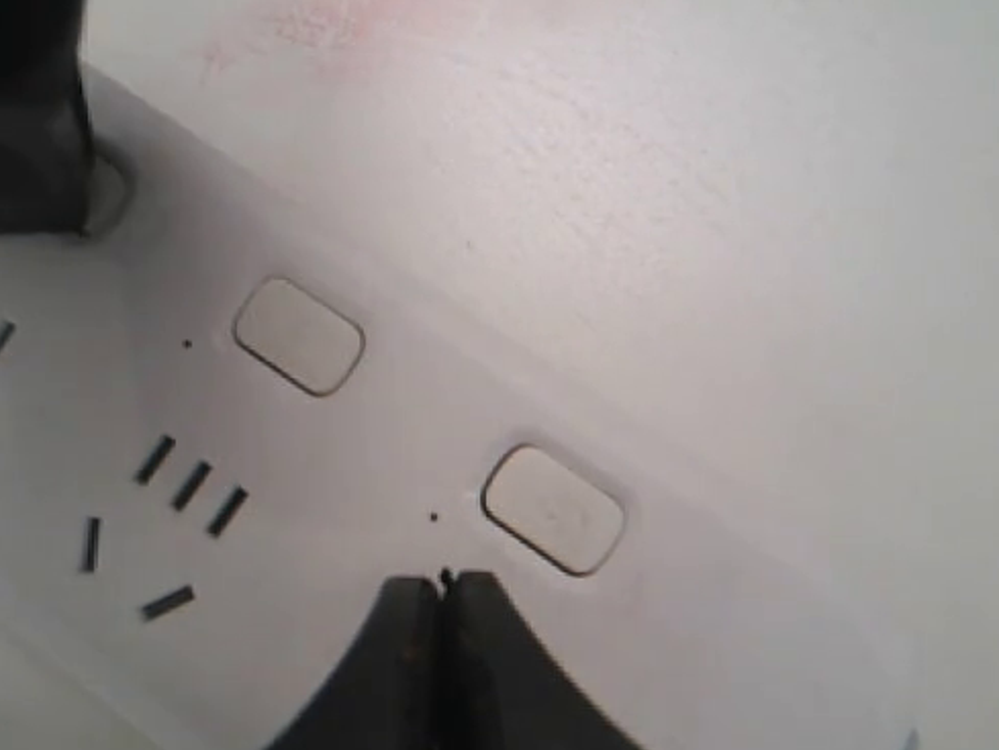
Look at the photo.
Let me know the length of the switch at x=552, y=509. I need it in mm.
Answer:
21 mm.
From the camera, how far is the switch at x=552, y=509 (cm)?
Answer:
14.8 cm.
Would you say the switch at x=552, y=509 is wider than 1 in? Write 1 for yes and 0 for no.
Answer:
0
